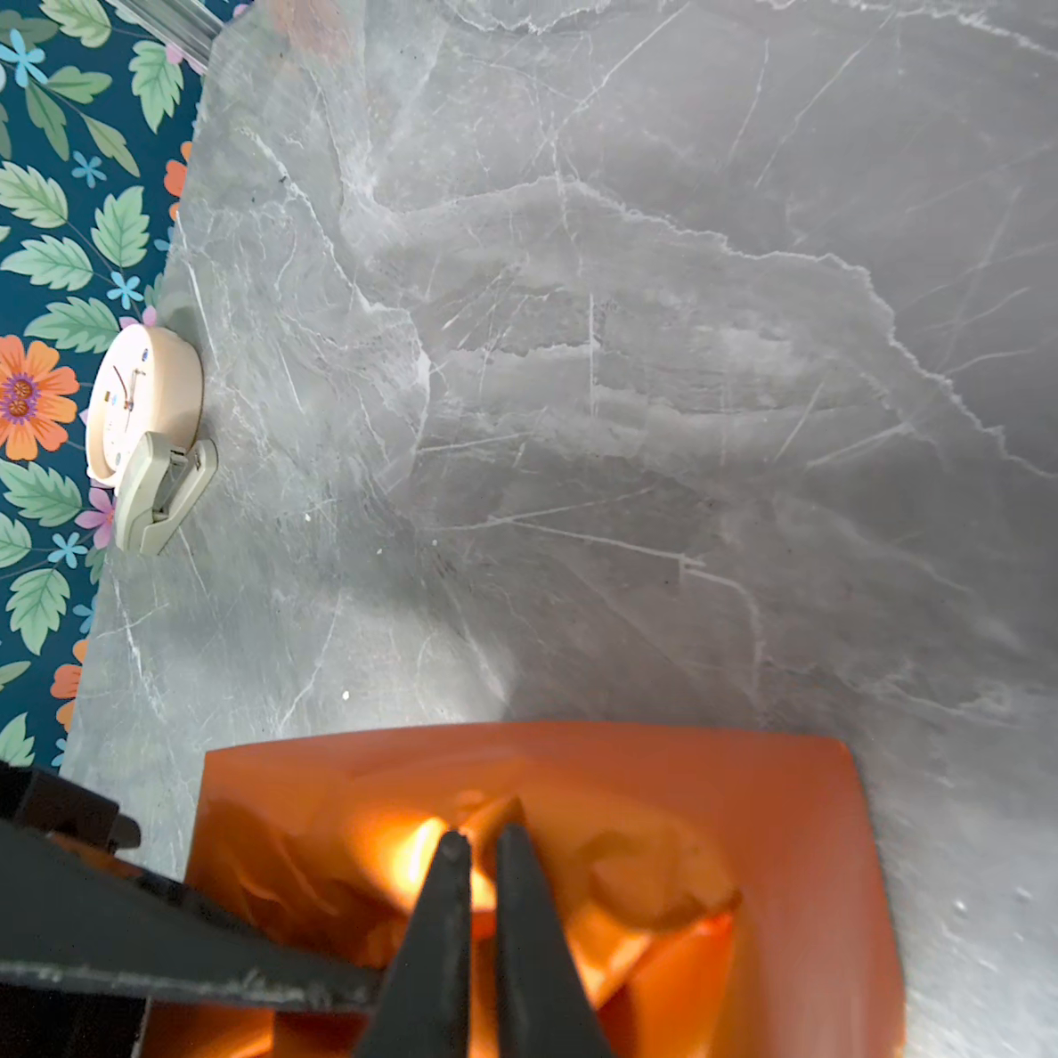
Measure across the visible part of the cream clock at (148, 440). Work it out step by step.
Physical size ≈ 17.3 cm
Endpoints: (129, 326), (165, 543)
Size in pixels = sqrt((165 - 129)^2 + (543 - 326)^2) = 220 px
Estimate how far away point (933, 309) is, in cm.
17.9
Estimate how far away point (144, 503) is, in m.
0.439
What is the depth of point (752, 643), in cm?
19.7
